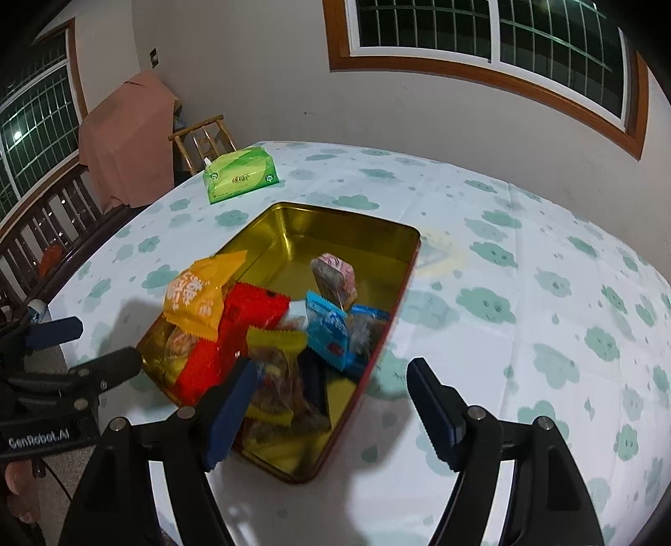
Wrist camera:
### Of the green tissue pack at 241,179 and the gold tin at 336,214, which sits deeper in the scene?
the green tissue pack

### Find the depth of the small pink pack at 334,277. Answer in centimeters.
20.4 cm

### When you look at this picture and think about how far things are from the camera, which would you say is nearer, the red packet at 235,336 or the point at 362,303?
the red packet at 235,336

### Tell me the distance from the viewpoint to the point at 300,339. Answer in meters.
0.159 m

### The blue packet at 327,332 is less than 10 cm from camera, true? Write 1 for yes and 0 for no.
0

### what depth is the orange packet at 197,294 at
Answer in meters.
0.179 m

